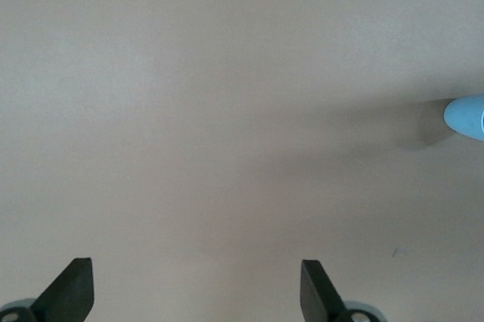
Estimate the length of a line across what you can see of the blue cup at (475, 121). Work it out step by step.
Actual span ≈ 6.7 cm
Opposite edges: (475, 95), (475, 138)
Apparent span = 138 − 95 = 43 px
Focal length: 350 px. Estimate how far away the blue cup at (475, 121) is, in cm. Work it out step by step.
Distance = focal length × actual span / apparent span = 350 × 6.7 / 43 = 54.5 cm
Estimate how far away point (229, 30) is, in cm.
57.6
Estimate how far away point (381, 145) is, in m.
0.61
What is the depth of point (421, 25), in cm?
57.8
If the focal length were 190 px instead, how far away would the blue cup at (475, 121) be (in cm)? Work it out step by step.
Distance = focal length × actual span / apparent span = 190 × 6.7 / 43 = 29.6 cm
